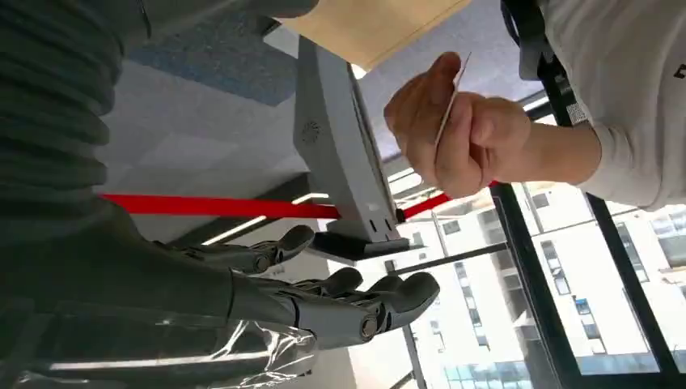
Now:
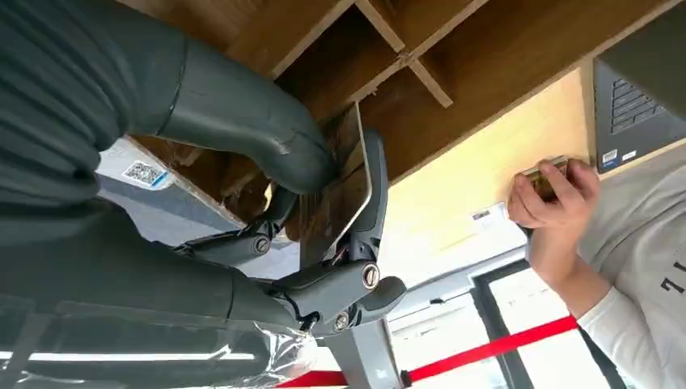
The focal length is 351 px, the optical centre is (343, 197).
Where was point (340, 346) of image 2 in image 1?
[332, 183]
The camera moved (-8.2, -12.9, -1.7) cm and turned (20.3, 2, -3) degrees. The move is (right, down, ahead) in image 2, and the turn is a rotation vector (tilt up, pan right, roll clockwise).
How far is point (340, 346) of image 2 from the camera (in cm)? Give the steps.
In image 1: (332, 183)
Lens distortion: small
Without the rotation = (332, 183) rotated by (-20.3, -2, 3) degrees = (316, 310)
Parallax in y = 310 - 346 = -36 px
Pixels from centre = 310 - 197 = 113 px
Depth = (focal length * move down - pixels from centre * move ahead) / parallax = (351 * (-12.9) - 113 * (-1.7)) / (-36) = (-4527.9 - (-192.1)) / (-36) = -4335.8 / (-36) = 120.4 cm
